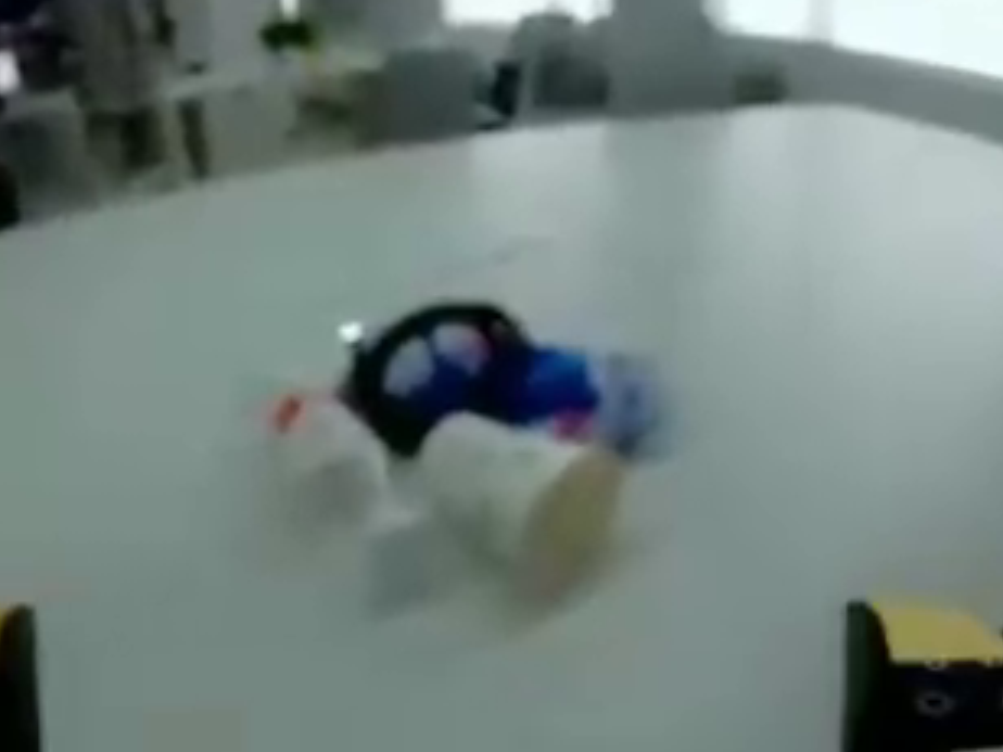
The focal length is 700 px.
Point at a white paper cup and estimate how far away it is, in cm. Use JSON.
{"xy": [529, 496], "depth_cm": 28.7}
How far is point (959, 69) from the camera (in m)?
1.806
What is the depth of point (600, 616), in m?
0.289
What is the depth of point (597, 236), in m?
0.765
